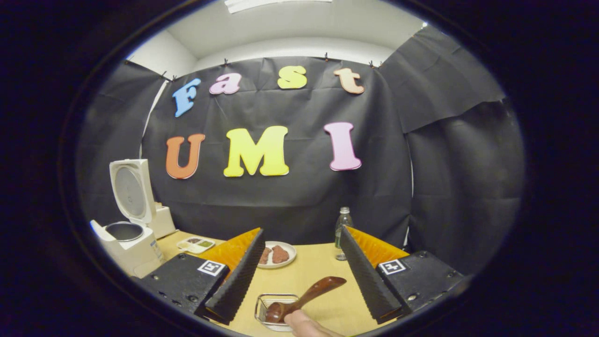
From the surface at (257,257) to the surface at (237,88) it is 1016mm.
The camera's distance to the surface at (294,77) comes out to 787mm.
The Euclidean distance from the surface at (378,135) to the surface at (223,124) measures 891mm.
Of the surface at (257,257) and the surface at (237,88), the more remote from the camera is the surface at (237,88).
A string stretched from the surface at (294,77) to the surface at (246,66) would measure 381mm.
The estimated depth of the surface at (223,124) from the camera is 741mm.
